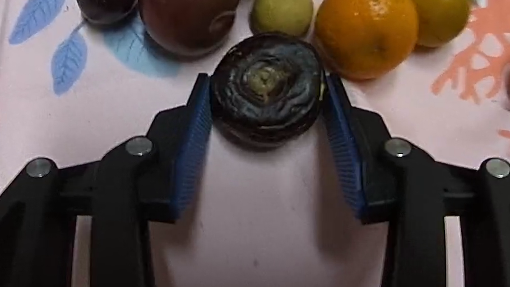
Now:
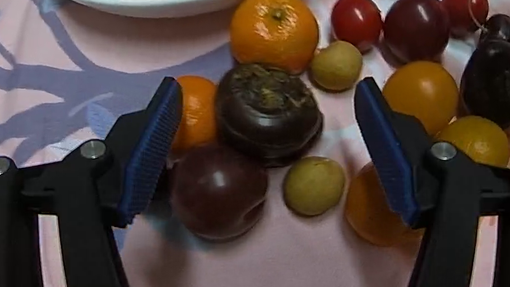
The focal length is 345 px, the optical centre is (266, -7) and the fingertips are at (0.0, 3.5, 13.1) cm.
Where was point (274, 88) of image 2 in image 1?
out of view
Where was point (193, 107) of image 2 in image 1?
out of view
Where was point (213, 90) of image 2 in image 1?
out of view
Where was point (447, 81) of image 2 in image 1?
out of view
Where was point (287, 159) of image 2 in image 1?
out of view
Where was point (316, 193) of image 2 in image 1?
[287, 9]
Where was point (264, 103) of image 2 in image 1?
out of view
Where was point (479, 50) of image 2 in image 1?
out of view
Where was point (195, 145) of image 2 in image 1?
out of view
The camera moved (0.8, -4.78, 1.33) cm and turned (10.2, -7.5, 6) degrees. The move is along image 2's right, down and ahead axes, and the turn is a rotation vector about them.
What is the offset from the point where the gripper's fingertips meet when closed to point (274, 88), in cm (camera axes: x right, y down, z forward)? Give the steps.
Match in image 1: out of view, so can't triangulate
Estimated depth ≈ 12.3 cm
Right of the camera = (x - centre x) × depth / focal length = (274 - 266) × 12.3 / 345 = 0.3 cm
Down from the camera = (y - centre y) × depth / focal length = (88 - (-7)) × 12.3 / 345 = 3.4 cm
Offset = (right, down, depth) - fingertips = (0.3, 3.4, 12.3) - (0.0, 3.5, 13.1) = (0.3, -0.1, -0.8) cm
Between the fingers? yes
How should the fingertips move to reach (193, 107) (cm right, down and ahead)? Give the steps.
Match in image 1: out of view, so can't triangulate
Estimated depth ≈ 13.8 cm
Right of the camera ≈ -3.1 cm
Down from the camera ≈ 4.8 cm
Offset = (right, down, depth) - fingertips = (-3.1, 4.8, 13.8) - (0.0, 3.5, 13.1) = (-3.1, 1.3, 0.7) cm
Between the fingers? maybe
